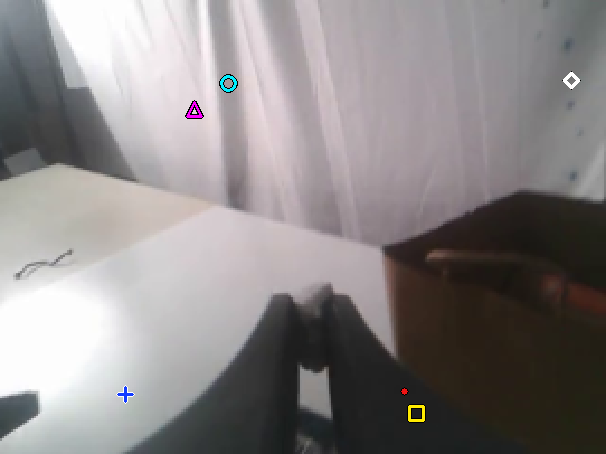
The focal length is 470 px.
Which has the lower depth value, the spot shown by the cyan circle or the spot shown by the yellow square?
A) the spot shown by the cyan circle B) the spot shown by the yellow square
B)

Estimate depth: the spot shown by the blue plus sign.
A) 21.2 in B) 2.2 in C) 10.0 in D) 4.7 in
A)

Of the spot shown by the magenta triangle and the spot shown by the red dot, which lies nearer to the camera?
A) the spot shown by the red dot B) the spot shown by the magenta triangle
A)

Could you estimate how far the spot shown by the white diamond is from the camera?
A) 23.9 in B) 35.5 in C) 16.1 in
A)

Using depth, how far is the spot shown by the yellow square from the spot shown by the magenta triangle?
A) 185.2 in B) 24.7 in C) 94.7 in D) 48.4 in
D)

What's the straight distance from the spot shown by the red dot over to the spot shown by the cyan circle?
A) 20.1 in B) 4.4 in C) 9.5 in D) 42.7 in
D)

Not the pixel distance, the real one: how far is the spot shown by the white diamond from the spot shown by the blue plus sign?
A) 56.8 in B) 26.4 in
B)

